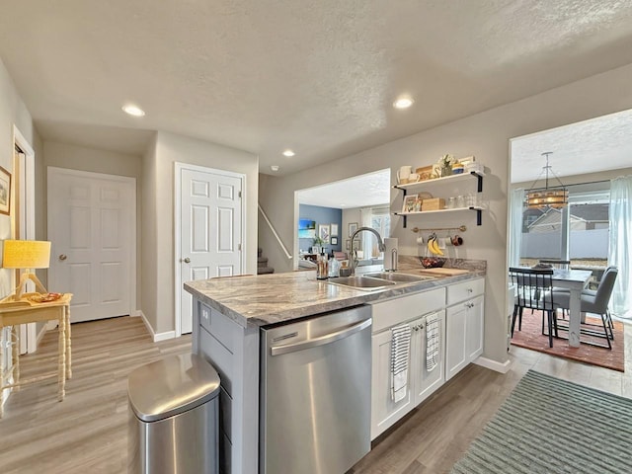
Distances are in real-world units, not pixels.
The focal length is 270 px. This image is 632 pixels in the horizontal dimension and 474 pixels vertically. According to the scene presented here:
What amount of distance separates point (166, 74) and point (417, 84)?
1935 mm

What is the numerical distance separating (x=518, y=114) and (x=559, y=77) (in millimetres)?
371

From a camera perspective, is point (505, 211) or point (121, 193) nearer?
point (505, 211)

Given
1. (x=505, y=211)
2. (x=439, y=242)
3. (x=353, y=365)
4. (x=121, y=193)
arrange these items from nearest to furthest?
(x=353, y=365) < (x=505, y=211) < (x=439, y=242) < (x=121, y=193)

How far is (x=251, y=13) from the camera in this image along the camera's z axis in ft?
4.83

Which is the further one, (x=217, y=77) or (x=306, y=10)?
(x=217, y=77)

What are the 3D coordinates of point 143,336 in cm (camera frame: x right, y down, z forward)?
(-210, 121, 330)

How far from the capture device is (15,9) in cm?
146

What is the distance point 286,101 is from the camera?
8.00 feet

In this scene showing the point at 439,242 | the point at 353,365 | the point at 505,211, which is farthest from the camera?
the point at 439,242

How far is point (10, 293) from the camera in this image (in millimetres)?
2135

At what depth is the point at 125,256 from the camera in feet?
13.5

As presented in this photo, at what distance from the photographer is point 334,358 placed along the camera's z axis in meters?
1.25

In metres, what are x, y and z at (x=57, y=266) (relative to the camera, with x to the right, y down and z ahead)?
(-3.49, 0.39, 3.65)

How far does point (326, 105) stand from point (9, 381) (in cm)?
345

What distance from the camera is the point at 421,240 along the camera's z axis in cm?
307

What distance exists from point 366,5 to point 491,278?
244 cm

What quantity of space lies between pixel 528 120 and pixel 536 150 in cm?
182

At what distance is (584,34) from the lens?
1621 mm

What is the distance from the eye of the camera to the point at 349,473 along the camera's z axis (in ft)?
4.65

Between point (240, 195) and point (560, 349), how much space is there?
4.24 metres

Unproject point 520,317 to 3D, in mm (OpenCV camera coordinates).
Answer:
(2639, 1037, 3480)

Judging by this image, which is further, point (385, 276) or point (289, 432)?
point (385, 276)
